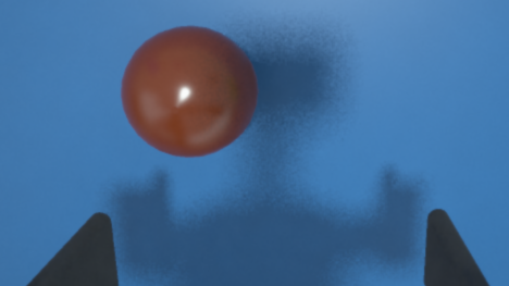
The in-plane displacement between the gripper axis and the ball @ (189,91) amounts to 0.9 in to the left and 1.4 in up.
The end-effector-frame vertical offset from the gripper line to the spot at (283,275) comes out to 1.9 in down.
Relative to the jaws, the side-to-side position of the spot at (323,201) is 0.6 in to the right.
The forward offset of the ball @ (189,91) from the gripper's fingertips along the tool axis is 0.6 in.
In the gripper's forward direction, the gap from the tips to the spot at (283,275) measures 2.2 in.
